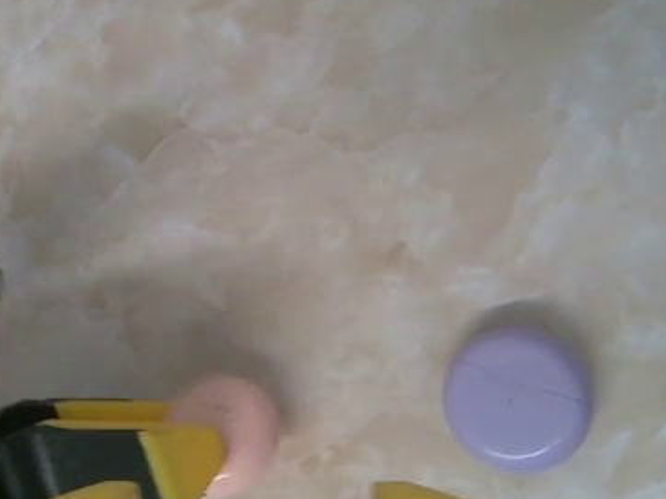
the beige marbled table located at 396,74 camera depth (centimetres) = 31
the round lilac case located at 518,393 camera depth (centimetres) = 24
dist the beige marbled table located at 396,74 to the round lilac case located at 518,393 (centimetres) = 14
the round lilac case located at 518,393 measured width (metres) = 0.05
